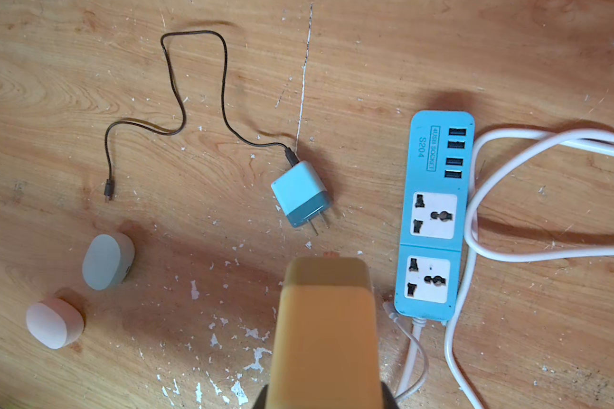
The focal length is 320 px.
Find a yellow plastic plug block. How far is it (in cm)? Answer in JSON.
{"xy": [324, 326], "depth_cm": 8.0}
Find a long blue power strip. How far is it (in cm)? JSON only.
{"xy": [434, 212], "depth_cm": 26.0}
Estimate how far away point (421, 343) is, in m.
0.297
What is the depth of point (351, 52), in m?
0.299
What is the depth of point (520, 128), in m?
0.271
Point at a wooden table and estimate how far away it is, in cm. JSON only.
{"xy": [521, 15], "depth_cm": 26.8}
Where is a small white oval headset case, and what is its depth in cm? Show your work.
Position in the image: (107, 260)
Endpoints: (95, 289), (120, 233)
Size in the image = √((120 - 95)² + (289 - 233)²) = 61 px
Physical size ≈ 6.3 cm
Distance from the camera = focal length × physical size / size in the image = 320 × 6.3 / 61 = 33.0 cm
